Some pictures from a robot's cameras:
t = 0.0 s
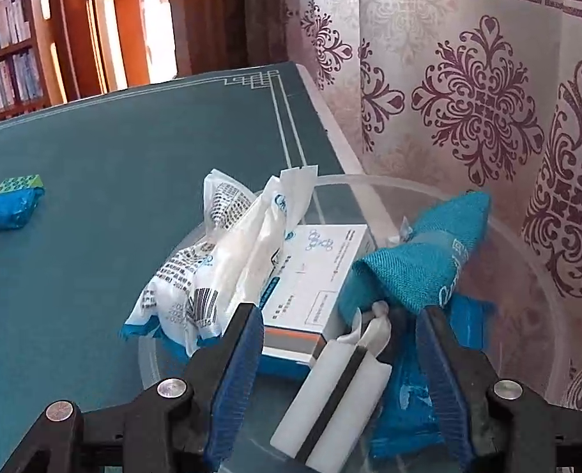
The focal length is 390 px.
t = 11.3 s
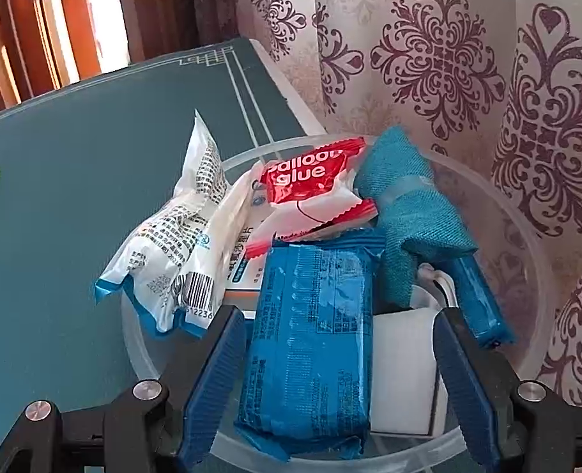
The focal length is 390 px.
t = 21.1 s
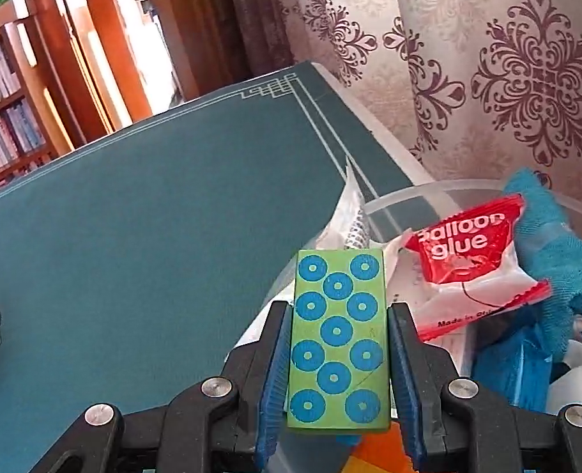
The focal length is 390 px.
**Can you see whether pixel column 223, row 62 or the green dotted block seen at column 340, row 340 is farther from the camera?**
Pixel column 223, row 62.

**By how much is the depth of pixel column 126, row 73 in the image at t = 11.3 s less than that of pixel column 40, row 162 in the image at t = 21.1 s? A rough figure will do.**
848 mm.

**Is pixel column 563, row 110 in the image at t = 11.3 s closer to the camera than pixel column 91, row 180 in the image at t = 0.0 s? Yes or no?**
Yes.

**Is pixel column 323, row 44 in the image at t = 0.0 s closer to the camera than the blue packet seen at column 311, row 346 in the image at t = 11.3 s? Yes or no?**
No.

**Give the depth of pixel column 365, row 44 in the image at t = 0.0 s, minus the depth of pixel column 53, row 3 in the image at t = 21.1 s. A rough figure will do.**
-888 mm.

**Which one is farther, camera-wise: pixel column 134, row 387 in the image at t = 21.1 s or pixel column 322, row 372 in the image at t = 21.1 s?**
Pixel column 134, row 387 in the image at t = 21.1 s.

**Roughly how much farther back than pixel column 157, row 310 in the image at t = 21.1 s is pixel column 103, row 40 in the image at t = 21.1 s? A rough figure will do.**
1756 mm.

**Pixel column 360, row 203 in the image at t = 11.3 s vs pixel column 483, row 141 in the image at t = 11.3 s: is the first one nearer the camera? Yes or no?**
Yes.

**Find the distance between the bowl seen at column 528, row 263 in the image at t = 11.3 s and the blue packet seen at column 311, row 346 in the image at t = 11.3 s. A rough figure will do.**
131 mm.

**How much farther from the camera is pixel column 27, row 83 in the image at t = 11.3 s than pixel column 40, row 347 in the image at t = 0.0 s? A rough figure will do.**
1093 mm.

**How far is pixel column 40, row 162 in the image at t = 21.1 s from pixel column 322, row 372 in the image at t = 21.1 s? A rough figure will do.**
1700 mm.

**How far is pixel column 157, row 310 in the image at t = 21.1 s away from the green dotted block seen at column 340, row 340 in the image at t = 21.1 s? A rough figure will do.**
202 mm.

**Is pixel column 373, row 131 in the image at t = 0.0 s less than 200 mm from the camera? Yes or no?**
No.

